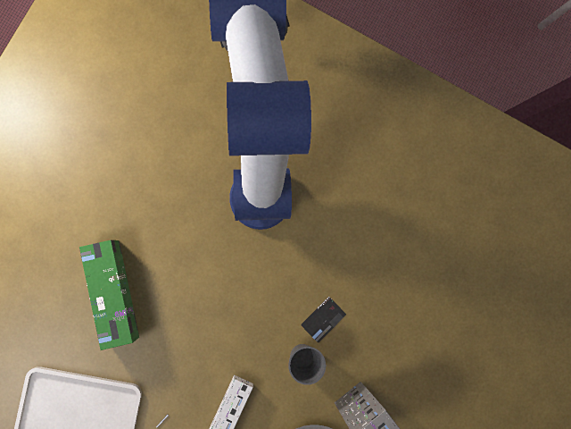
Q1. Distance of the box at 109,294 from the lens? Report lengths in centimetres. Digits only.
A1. 107.1

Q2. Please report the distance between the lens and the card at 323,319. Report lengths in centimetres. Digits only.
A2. 116.9

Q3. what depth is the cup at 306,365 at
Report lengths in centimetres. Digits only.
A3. 115.8

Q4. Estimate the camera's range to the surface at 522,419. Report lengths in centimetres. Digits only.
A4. 118.8

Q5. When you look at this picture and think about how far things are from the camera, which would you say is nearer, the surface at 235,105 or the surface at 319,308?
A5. surface at 235,105

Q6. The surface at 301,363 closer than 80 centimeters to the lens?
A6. No.

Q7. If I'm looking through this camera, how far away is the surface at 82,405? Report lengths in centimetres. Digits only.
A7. 112.0

